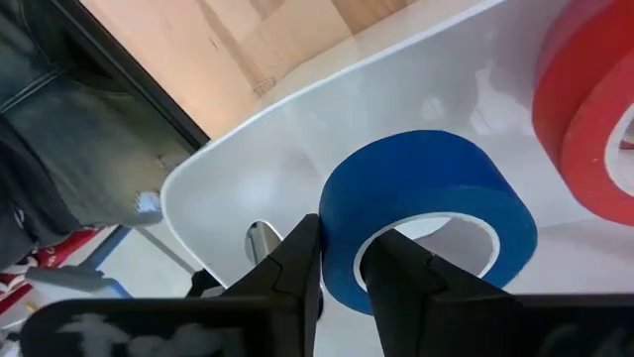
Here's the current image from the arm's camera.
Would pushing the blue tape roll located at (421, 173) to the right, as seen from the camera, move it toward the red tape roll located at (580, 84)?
Yes.
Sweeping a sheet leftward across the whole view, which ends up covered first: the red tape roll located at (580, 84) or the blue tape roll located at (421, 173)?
The red tape roll.
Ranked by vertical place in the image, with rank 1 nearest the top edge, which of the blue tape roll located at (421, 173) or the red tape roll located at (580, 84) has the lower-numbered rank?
The red tape roll.
